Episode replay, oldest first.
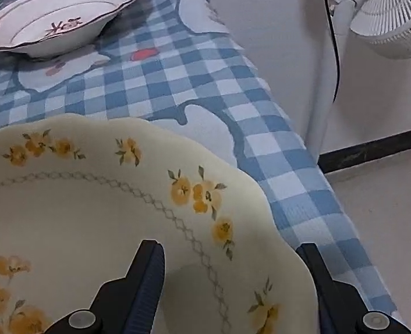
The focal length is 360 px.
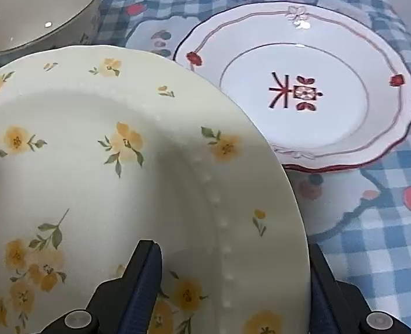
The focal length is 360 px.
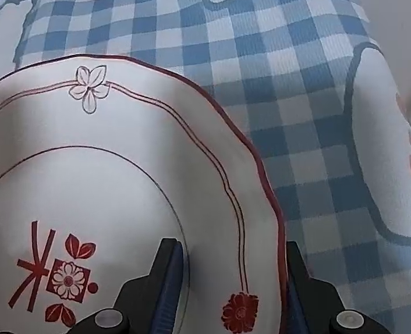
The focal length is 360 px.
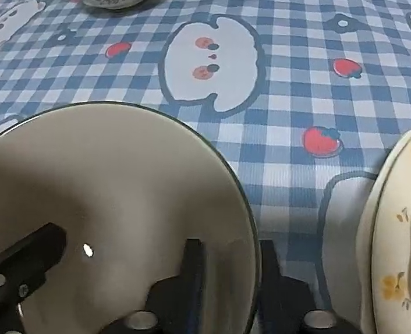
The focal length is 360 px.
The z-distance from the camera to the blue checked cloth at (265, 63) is 25.5 cm.
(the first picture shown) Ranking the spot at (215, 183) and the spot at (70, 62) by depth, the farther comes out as the spot at (70, 62).
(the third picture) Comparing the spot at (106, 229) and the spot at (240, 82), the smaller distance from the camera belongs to the spot at (106, 229).
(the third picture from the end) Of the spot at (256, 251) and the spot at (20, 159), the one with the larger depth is the spot at (20, 159).
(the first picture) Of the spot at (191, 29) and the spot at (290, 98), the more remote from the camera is the spot at (290, 98).
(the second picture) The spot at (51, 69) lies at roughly 14.7 cm from the camera.
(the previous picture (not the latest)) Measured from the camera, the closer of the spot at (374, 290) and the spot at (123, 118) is the spot at (374, 290).
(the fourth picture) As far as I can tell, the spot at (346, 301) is 15.1 cm from the camera.
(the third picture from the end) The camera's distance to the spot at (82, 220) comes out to 13.9 cm.
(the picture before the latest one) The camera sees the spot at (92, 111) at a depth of 14.7 cm.
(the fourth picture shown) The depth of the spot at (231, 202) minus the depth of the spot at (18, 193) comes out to -2.9 cm.
